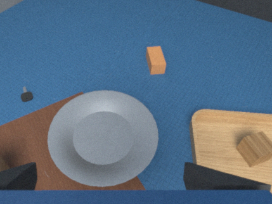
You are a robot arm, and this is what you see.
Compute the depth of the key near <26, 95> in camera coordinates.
The key near <26, 95> sits about 48.9 cm away.

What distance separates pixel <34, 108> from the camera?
I'd say 47.6 cm.

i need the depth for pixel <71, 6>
The depth is 72.1 cm.

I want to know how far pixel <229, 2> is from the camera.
Around 72.4 cm.

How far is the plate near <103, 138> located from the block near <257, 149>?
It comes to 24.8 cm.

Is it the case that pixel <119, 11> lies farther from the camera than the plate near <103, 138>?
Yes

